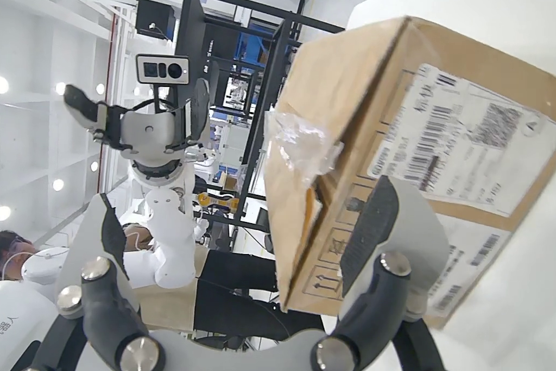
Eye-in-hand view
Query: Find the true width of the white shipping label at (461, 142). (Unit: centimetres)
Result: 8.0cm
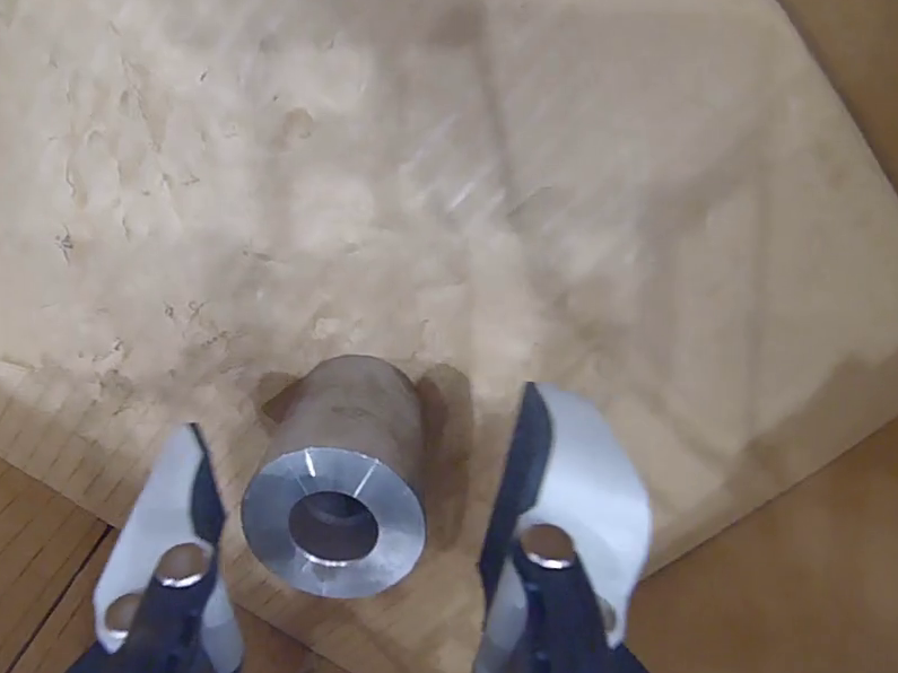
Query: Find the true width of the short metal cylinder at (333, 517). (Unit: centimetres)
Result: 3.3cm
